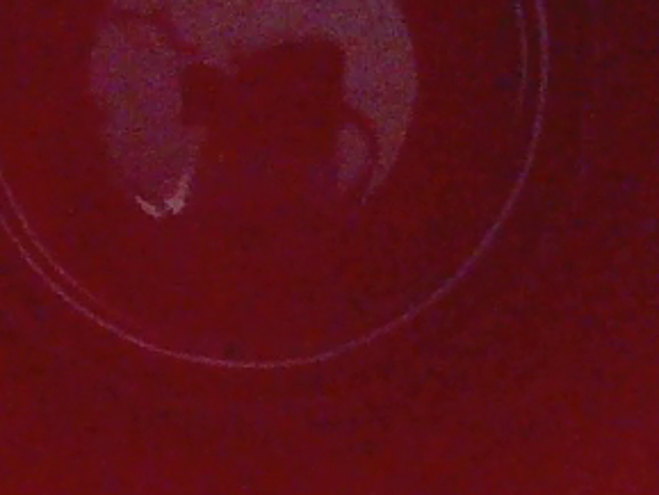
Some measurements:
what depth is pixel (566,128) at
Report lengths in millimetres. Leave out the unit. 110
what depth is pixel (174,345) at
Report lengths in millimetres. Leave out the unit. 123
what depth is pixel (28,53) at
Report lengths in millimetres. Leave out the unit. 123
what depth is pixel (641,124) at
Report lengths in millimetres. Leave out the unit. 94
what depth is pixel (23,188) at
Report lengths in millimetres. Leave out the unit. 122
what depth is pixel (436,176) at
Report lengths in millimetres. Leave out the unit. 123
